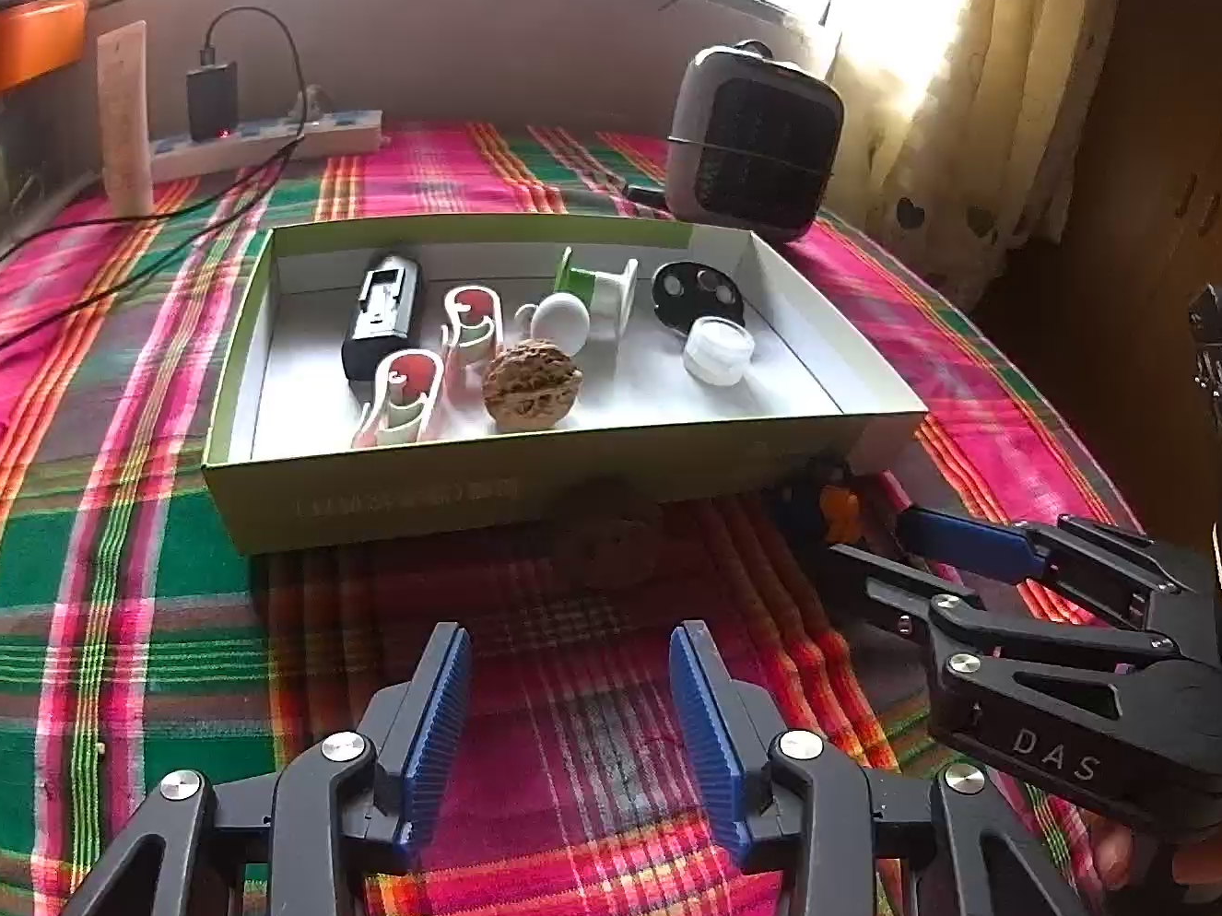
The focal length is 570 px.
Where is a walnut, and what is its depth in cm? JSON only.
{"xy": [531, 387], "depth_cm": 17.1}
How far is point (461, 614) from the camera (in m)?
0.143
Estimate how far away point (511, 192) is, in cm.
33.6
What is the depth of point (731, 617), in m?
0.155
